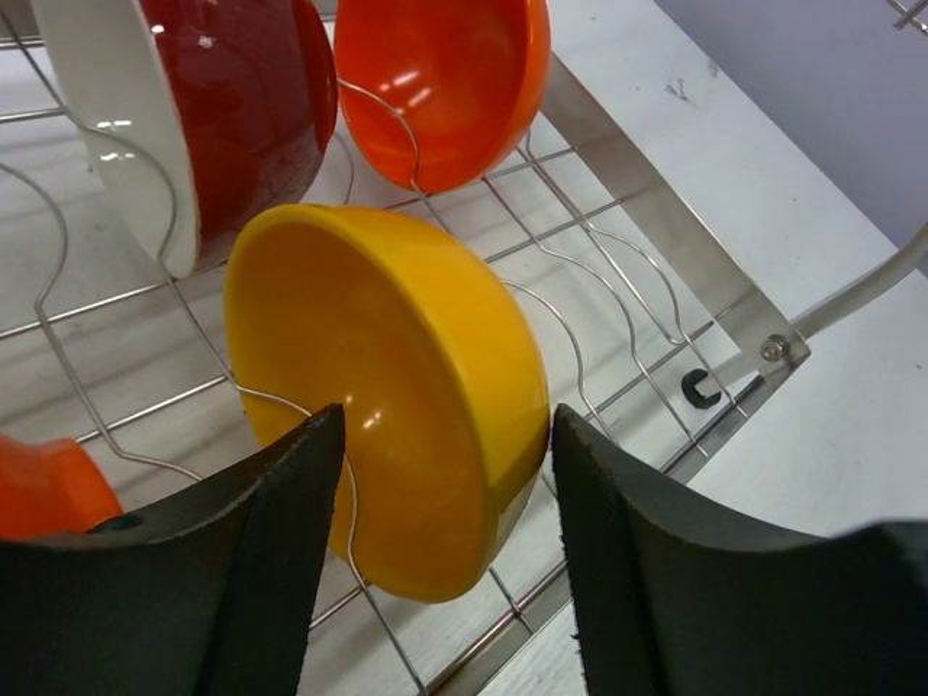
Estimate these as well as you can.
Q: If you want to line up with the dark red bowl at x=218, y=109, is it a left or a right move?
(A) right
(B) left
A: (B)
Q: Looking at this frame, how far are the fingertips from the orange bowl at x=44, y=486?
(A) 4.1 centimeters
(B) 8.4 centimeters
A: (B)
Q: Is the yellow bowl at x=392, y=384 inside 2.9 centimeters of the manipulator's finger tips?
(A) No
(B) Yes
A: (A)
Q: Distance of the orange-red bowl at x=442, y=80 from the gripper fingertips?
(A) 41.7 centimeters
(B) 19.3 centimeters
A: (B)
Q: how far forward along the tool axis is the dark red bowl at x=218, y=109 relative to the finger tips
(A) 1.7 centimeters
(B) 3.0 centimeters
(C) 5.6 centimeters
A: (C)
